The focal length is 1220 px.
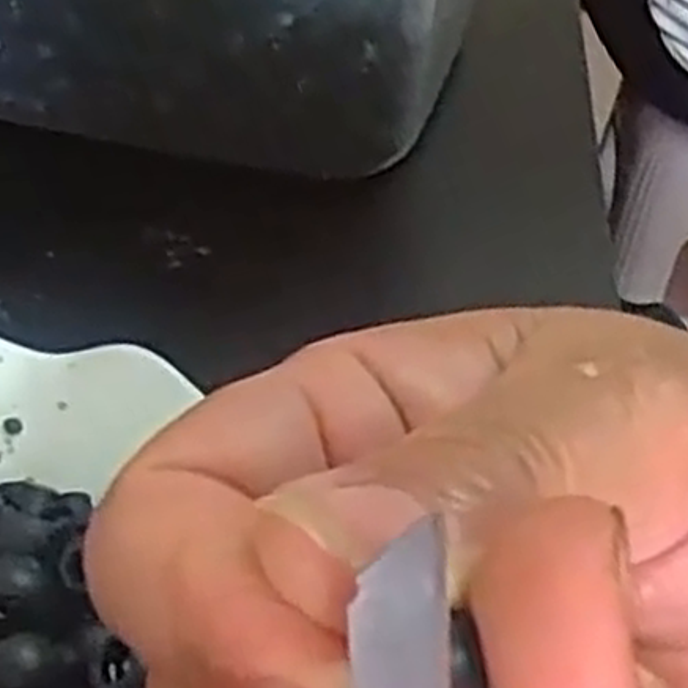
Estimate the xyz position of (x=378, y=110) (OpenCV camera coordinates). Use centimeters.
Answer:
(1.0, -6.9, 35.6)

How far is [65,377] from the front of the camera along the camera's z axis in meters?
0.285

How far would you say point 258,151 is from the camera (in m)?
0.375

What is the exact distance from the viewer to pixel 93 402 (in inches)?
11.07

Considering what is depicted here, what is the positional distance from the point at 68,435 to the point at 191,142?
12.8 cm

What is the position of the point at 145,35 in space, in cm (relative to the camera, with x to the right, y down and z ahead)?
(-5.7, -8.8, 34.3)

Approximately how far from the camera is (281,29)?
33.3 cm

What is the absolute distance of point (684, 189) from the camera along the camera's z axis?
110.9cm

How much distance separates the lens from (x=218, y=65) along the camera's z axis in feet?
1.141

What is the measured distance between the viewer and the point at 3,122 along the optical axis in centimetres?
38.7

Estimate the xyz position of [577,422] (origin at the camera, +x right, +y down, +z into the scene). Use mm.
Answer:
(26, 9, 138)

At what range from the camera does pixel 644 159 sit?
1.109 m

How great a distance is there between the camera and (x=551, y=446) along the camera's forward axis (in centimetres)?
13.5

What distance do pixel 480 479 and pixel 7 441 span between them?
17.7cm
